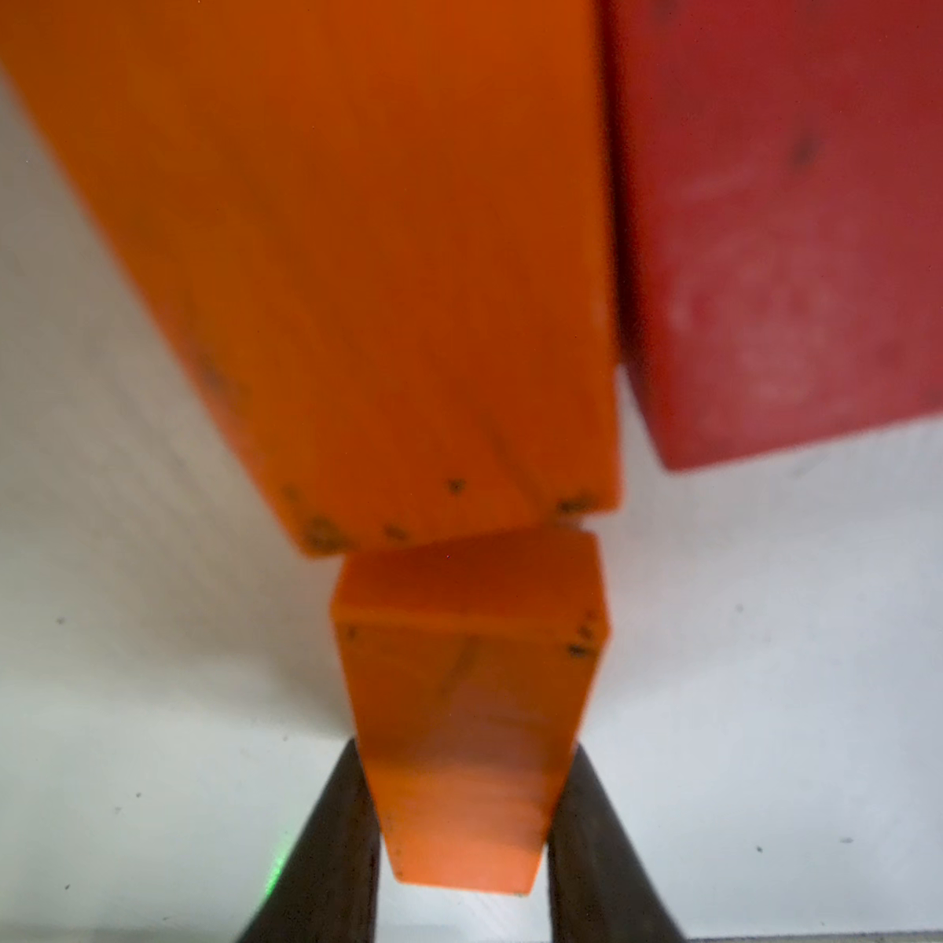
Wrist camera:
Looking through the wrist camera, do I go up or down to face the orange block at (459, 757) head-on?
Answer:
up
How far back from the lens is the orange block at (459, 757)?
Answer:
around 7.0 centimetres
